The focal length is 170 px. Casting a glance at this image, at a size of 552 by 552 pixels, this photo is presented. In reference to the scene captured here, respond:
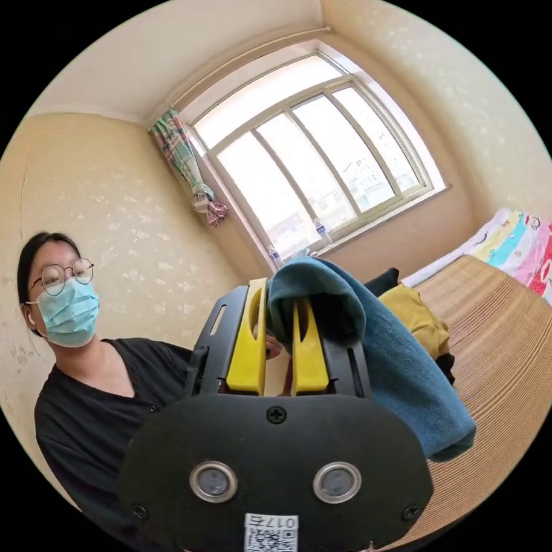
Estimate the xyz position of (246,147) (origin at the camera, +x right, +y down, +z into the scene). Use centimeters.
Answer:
(-30.0, -133.2, 147.1)

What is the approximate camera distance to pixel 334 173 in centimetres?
139.9

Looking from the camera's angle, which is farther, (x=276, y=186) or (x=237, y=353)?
(x=276, y=186)

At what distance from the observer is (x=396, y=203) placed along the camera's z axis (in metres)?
1.29

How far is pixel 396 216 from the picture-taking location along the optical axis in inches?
47.42

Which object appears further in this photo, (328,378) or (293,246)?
(293,246)

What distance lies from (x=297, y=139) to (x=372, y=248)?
126.2 cm

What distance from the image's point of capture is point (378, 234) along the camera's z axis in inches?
51.16

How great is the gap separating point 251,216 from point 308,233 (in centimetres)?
58.9

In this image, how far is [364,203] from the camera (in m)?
1.42

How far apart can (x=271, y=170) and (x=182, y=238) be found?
3.447ft

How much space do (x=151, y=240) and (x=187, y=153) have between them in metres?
0.99

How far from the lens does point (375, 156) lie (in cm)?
124.7

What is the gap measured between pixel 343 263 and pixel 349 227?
36.1cm

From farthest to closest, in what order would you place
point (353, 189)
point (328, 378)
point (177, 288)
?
point (353, 189)
point (177, 288)
point (328, 378)

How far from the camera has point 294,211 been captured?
1584mm

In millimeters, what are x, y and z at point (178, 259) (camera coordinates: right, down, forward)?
(-723, -127, 1149)

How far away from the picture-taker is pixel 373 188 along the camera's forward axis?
1.36 metres

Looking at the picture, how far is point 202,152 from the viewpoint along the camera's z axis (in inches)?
58.23

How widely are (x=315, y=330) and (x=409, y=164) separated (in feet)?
6.82

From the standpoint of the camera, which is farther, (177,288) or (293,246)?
(293,246)

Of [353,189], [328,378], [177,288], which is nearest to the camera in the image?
[328,378]

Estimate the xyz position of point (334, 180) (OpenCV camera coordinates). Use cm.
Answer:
(54.5, -90.8, 142.7)
